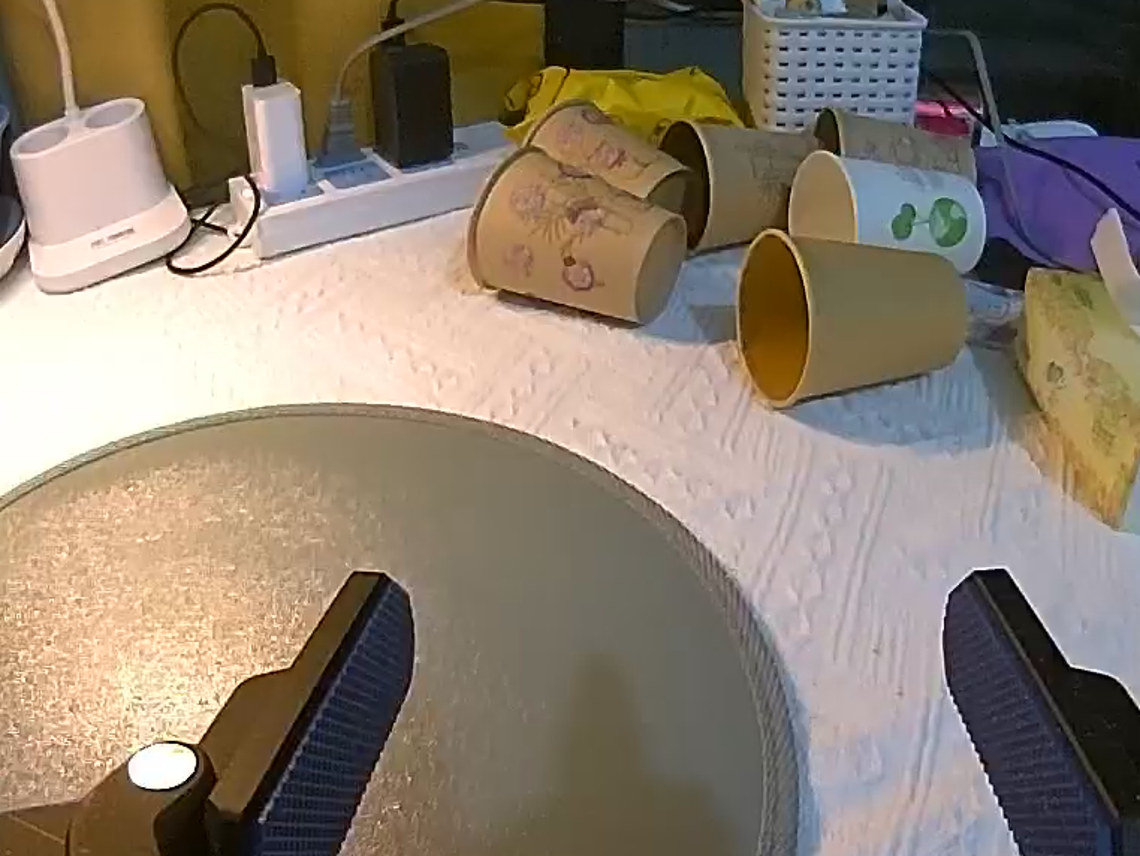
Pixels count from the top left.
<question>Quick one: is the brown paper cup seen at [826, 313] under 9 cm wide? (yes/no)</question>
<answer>Yes</answer>
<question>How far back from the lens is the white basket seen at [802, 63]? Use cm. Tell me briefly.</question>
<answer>I'd estimate 51 cm.</answer>
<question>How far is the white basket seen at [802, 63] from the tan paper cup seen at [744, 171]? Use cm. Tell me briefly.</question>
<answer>Around 10 cm.</answer>
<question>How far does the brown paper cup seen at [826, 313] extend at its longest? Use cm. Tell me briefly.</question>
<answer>Best guess, 10 cm.</answer>
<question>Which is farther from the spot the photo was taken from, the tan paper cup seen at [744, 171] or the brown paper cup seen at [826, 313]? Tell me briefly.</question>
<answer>The tan paper cup sits farther back.</answer>
